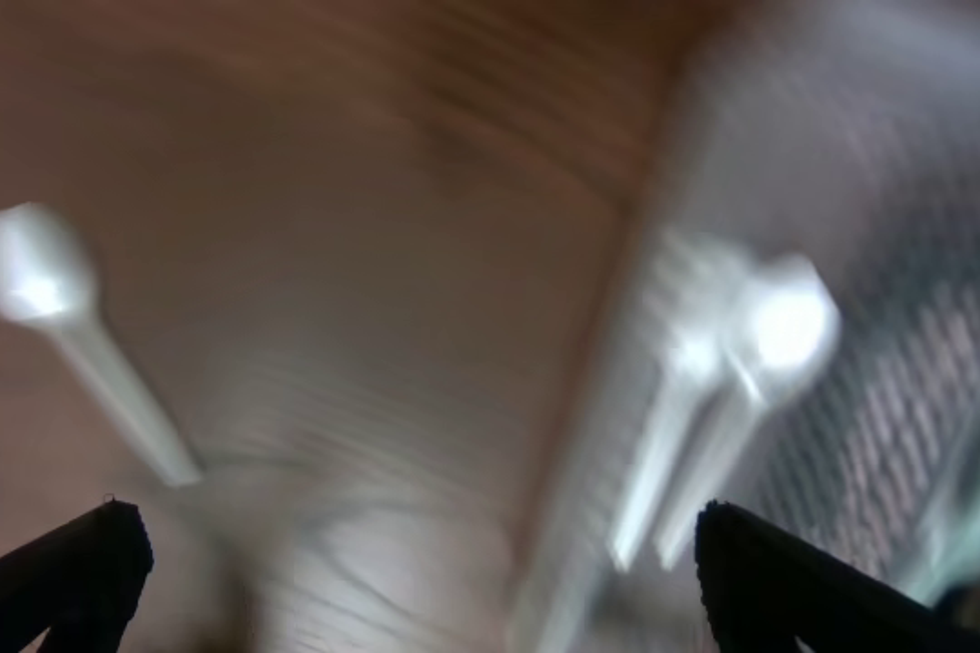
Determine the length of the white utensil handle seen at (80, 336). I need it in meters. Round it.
It's 0.11 m long.
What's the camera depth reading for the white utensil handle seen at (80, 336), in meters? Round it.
That's 0.31 m.
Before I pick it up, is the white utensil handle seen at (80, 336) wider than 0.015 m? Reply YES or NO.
YES.
